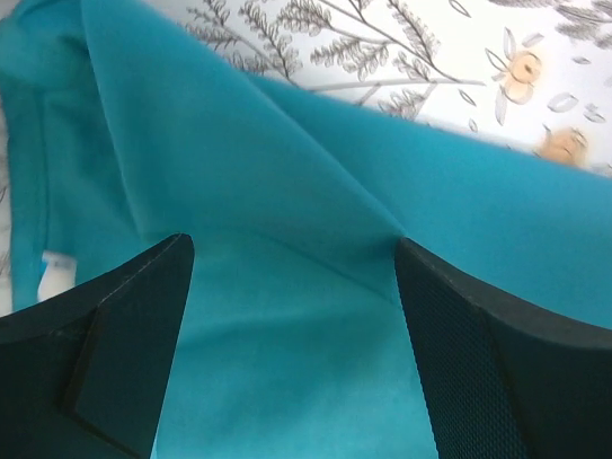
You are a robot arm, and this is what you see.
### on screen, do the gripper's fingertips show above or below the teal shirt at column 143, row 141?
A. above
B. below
B.

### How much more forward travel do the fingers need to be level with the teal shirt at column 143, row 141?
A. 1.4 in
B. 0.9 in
B.

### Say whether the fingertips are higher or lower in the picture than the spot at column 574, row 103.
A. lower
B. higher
A.

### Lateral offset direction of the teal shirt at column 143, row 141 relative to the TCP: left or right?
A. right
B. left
B.

